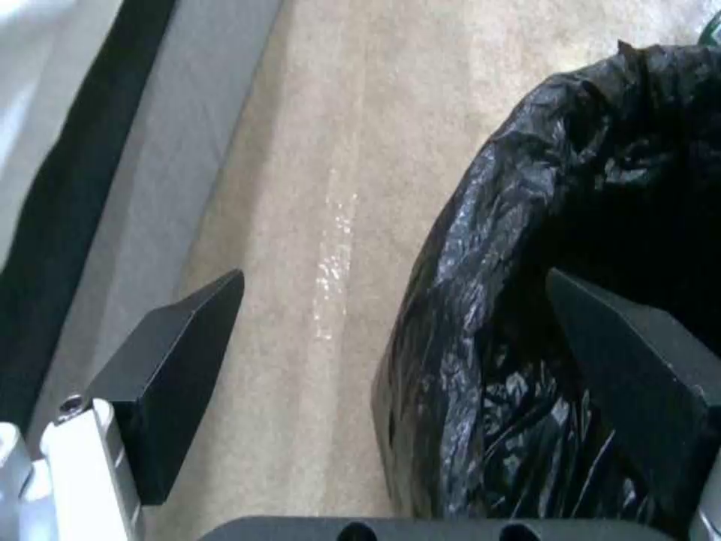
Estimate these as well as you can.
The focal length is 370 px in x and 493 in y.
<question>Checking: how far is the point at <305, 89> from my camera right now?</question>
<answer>60.1 centimetres.</answer>
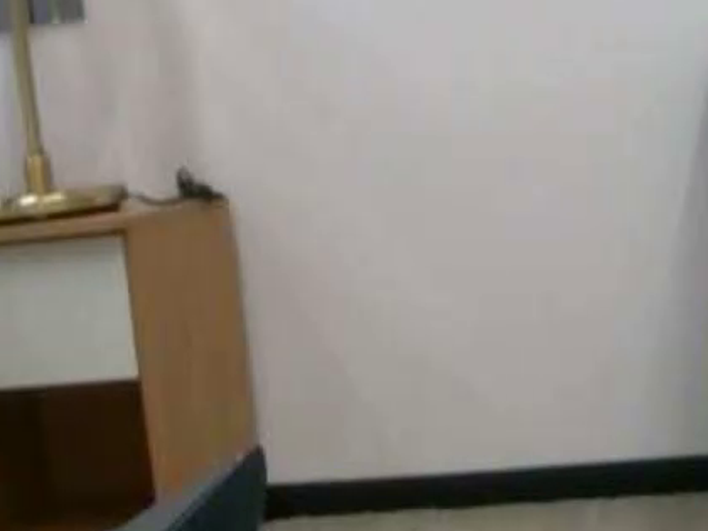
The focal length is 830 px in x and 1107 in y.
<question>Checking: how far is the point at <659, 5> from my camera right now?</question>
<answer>126.2 centimetres.</answer>
